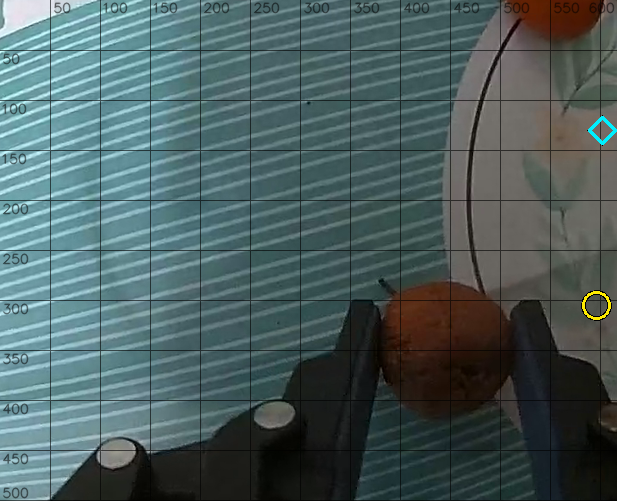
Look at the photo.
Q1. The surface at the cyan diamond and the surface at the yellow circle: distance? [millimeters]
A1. ~51 mm

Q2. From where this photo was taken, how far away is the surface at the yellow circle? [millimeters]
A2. About 131 mm from the camera.

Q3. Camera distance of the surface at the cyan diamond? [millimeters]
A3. Maybe 132 mm.

